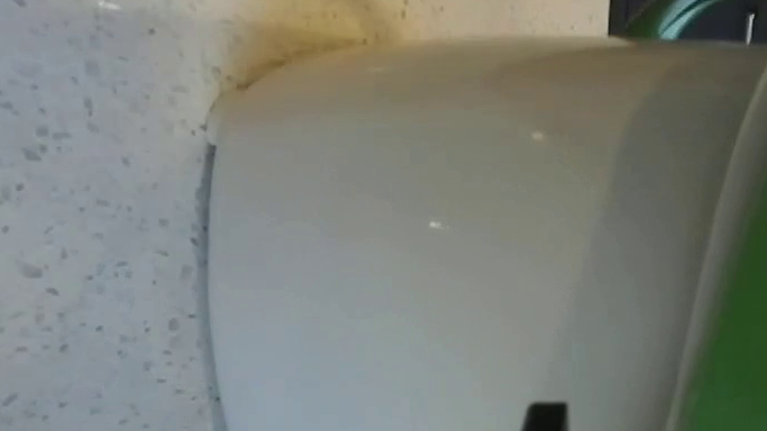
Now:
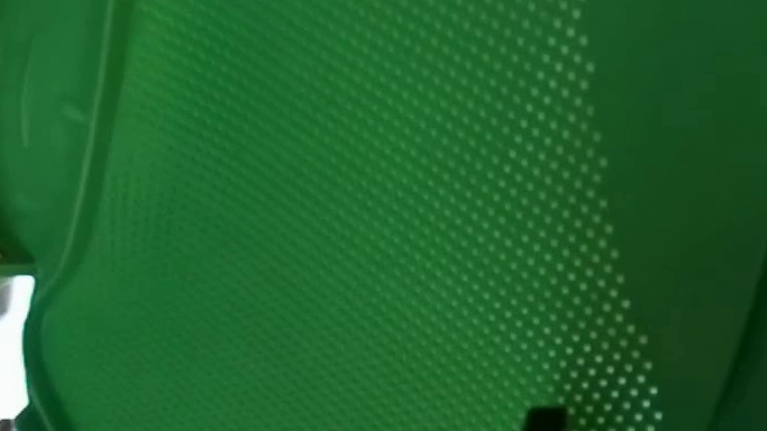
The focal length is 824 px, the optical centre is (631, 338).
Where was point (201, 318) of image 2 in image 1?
out of view
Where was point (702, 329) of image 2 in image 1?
out of view
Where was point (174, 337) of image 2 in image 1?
out of view
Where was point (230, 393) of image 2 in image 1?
out of view
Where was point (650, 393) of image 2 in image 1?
out of view
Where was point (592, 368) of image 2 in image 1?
out of view
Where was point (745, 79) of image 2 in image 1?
out of view
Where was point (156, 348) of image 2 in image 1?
out of view
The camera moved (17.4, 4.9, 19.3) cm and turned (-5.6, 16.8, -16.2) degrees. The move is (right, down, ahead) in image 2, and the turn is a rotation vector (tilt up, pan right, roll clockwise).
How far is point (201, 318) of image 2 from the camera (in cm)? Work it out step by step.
In image 1: out of view, so can't triangulate
Depth by eye: about 20.1 cm
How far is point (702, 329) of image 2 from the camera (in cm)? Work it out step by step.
In image 1: out of view, so can't triangulate
Depth by eye: about 14.3 cm
